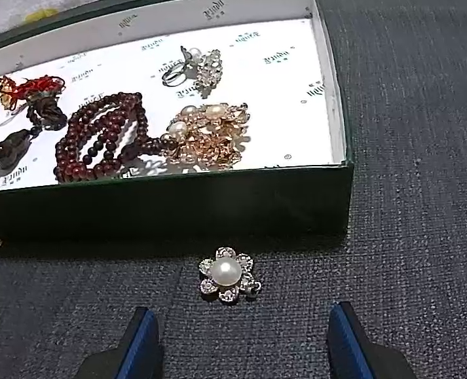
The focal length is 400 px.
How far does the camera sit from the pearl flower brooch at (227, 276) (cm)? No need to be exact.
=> Around 14 cm.
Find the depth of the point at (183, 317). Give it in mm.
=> Around 137 mm.
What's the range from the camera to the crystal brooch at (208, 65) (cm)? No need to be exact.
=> Around 25 cm.
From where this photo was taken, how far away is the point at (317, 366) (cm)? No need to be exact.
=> Around 12 cm.
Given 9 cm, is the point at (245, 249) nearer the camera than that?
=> No.
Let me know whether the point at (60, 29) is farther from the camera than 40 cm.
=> No.
